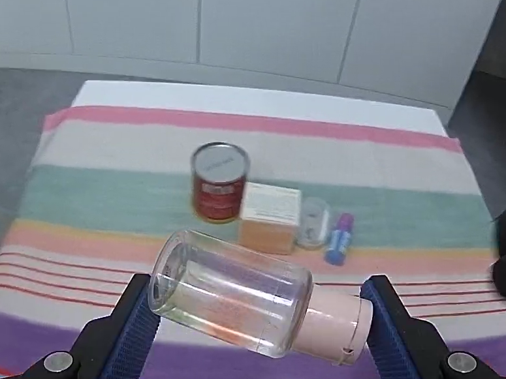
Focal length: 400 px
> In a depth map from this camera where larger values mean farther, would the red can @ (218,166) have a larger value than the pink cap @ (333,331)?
Yes
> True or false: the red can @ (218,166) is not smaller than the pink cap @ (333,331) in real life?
True
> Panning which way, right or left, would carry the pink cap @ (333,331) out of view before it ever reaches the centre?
Left
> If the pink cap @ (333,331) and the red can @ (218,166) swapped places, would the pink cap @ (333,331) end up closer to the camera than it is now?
No
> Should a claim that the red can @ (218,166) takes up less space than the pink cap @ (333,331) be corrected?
Yes
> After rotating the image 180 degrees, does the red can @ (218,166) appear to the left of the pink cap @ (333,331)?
No
